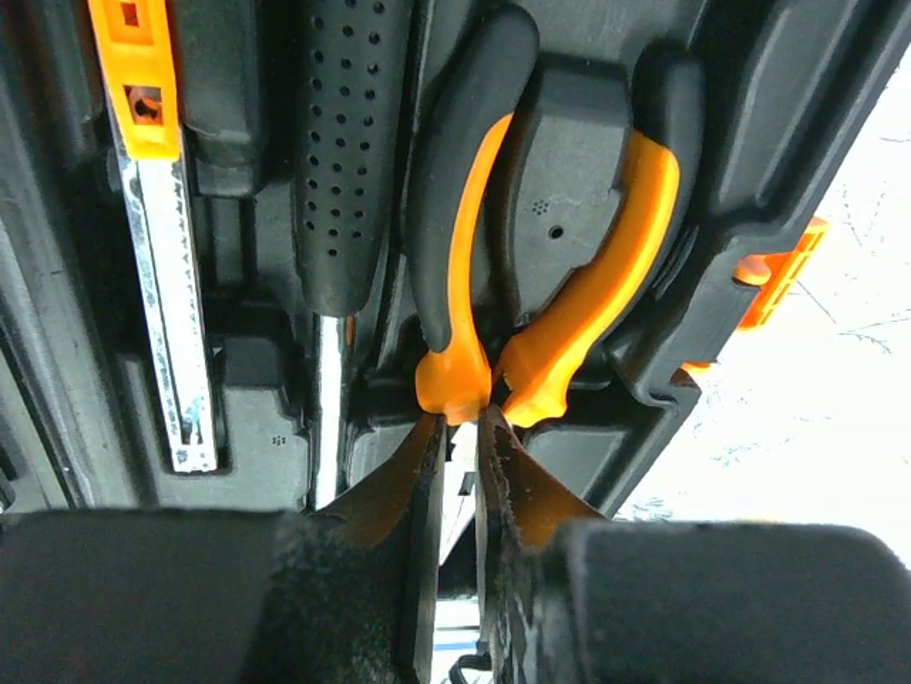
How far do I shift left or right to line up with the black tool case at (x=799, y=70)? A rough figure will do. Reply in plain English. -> The horizontal offset in the image from the tool tip to the black tool case at (x=799, y=70) is 6 cm right.
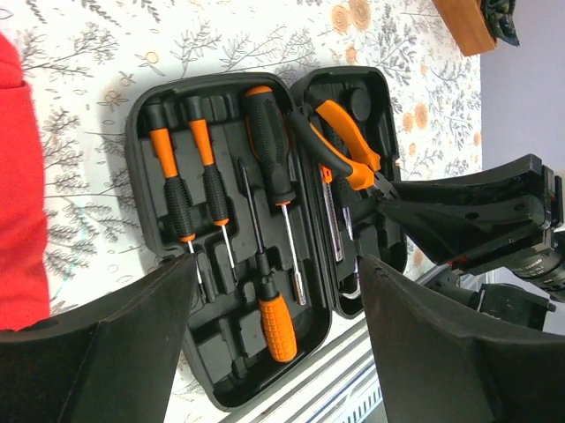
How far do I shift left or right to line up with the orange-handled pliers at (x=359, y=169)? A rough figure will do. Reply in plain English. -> The horizontal offset in the image from the tool tip to the orange-handled pliers at (x=359, y=169) is 7 cm right.
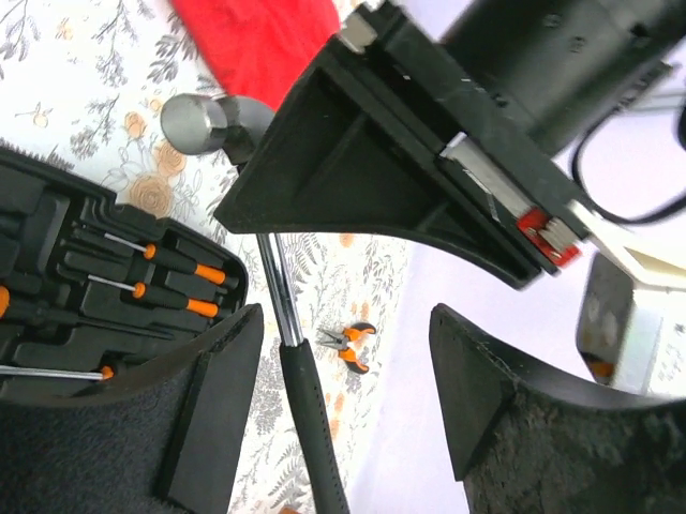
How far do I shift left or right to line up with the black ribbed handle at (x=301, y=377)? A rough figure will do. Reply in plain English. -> The horizontal offset in the image from the tool tip to the black ribbed handle at (x=301, y=377) is 2 cm left.
